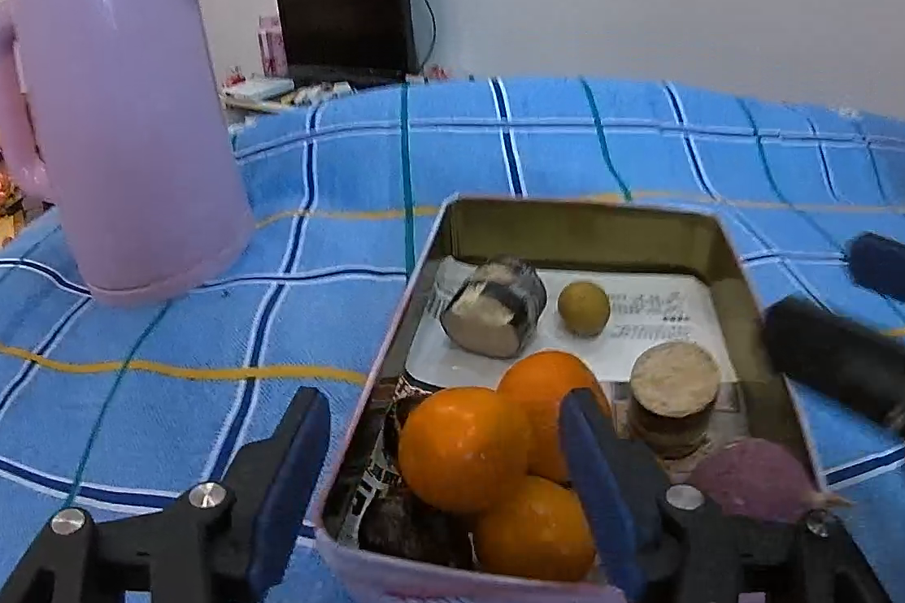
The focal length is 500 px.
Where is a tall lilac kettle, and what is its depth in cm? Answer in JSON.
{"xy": [119, 116], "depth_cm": 22.7}
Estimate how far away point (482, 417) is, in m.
0.133
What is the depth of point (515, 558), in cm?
12.3
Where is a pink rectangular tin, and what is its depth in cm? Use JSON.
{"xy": [477, 592], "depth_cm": 10.5}
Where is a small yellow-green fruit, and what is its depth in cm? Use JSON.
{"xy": [585, 309], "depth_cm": 22.8}
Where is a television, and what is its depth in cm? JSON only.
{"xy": [347, 23], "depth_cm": 176.9}
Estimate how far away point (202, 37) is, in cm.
26.7
